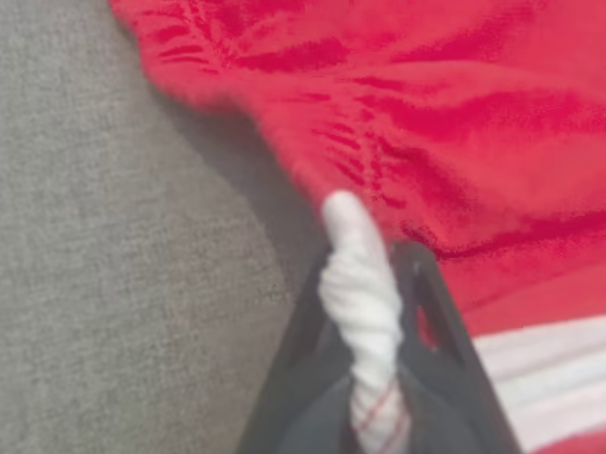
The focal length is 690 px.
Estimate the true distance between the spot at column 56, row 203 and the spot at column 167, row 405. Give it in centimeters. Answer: The distance is about 4.6 centimeters.
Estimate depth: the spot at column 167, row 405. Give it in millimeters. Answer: Its depth is about 133 millimeters.
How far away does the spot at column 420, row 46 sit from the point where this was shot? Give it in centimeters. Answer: The depth is 14.4 centimeters.
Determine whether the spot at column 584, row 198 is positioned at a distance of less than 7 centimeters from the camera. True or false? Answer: False.
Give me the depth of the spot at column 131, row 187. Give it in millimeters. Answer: I'd say 148 millimeters.
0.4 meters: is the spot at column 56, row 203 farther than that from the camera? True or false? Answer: False.
